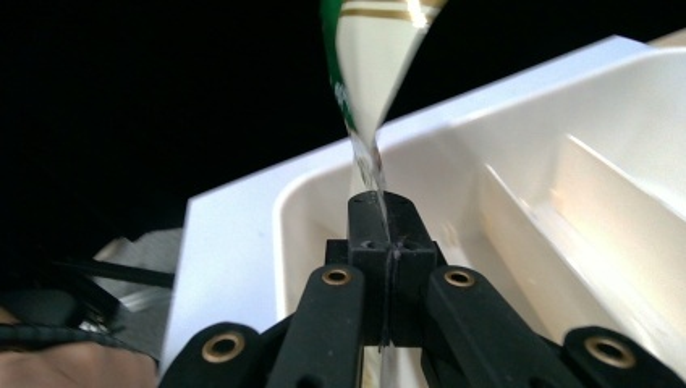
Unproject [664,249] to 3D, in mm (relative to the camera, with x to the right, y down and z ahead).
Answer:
(150, 26, 162)

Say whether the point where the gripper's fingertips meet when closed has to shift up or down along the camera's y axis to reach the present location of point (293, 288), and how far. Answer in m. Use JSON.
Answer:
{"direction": "down", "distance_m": 0.037}

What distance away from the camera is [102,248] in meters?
1.23

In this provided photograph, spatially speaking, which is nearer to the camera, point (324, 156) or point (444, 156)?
point (444, 156)

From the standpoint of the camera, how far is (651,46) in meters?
0.35

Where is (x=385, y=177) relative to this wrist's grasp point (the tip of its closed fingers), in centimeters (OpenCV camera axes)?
(1.7, -1.6, 9.6)

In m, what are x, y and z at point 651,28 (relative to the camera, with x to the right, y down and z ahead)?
(0.655, -0.351, 0.742)

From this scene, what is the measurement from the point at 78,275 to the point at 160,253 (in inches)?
9.99

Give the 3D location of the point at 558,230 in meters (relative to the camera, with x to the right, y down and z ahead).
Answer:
(0.141, 0.024, 0.228)

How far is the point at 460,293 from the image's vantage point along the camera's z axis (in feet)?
0.21

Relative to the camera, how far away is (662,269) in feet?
0.55

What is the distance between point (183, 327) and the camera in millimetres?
271

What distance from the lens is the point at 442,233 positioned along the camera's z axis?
0.24 m

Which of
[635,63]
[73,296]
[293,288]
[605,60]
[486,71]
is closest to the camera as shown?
[293,288]

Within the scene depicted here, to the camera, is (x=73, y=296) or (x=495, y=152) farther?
(x=73, y=296)

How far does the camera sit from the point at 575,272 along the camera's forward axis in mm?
151

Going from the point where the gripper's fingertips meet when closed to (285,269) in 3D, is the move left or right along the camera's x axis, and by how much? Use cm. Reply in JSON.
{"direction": "left", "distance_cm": 3.5}

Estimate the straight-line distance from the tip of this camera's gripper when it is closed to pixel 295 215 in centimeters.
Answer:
9.3

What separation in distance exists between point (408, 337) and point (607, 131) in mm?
209

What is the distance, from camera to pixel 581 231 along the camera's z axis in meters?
0.22

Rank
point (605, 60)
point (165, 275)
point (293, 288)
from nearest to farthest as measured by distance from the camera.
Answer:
1. point (293, 288)
2. point (605, 60)
3. point (165, 275)

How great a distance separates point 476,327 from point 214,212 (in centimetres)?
34.2

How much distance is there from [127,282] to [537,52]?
1.42 m

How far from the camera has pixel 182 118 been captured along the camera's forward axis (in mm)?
899

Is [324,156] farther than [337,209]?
Yes

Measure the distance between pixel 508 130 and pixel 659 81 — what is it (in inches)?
3.28

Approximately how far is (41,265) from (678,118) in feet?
4.53
